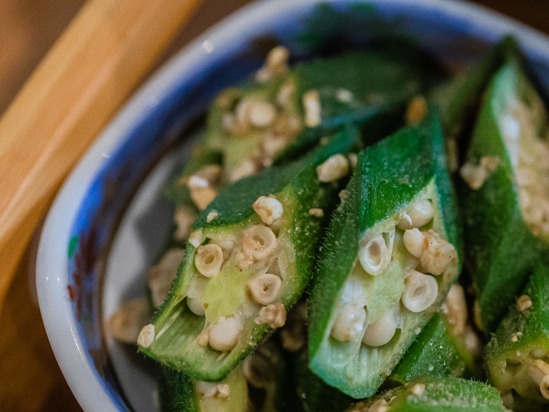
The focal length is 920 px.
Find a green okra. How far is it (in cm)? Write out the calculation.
Pixel: (385, 260)
Endpoints: (344, 391), (431, 113)
Size in pixels = √((431 - 344)² + (391 - 113)²) = 291 px
Real size ≈ 3.6 cm
Depth = focal length × real size / size in pixels = 920 × 3.6 / 291 = 11.4 cm
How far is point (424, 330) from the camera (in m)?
0.12
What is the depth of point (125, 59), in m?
0.14
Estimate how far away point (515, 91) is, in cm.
13.7
